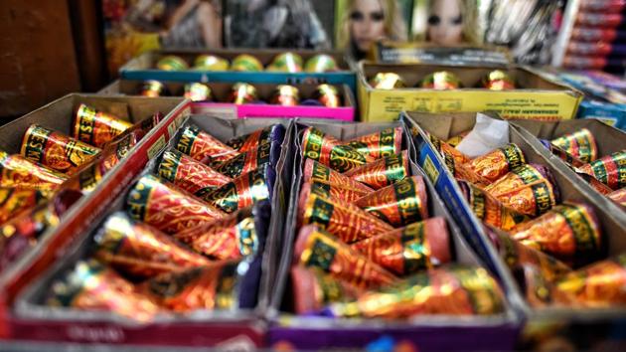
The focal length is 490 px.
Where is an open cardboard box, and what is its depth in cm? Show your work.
Pixel: (467, 95)
Edges: (360, 89), (580, 99)
Apparent size = √((580 − 360)² + (99 − 89)²) = 220 px
Real size ≈ 21.1 cm
Depth = focal length × real size / apparent size = 490 × 21.1 / 220 = 47.0 cm
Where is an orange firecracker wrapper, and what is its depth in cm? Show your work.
Pixel: (429, 295)
Edges: (324, 311), (499, 287)
Apparent size = √((499 − 324)² + (311 − 287)²) = 177 px
Real size ≈ 8.3 cm
Depth = focal length × real size / apparent size = 490 × 8.3 / 177 = 23.0 cm
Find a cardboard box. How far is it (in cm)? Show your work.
Pixel: (160, 326)
Edges: (15, 338), (283, 203)
Apparent size = √((283 − 15)² + (338 − 203)²) = 300 px
Real size ≈ 12.8 cm
Depth = focal length × real size / apparent size = 490 × 12.8 / 300 = 20.9 cm
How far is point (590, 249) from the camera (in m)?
0.283
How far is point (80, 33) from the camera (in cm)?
56.1
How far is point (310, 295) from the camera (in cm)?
23.1
